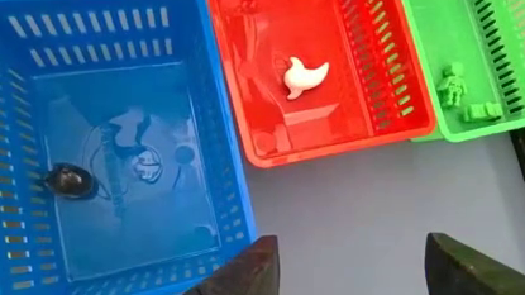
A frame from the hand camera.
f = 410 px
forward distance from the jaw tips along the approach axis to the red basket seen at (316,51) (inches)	8
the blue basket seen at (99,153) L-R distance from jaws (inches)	left 5
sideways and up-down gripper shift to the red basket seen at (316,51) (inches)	left 0, up 2
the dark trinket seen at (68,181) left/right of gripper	left
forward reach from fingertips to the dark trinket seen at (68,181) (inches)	4
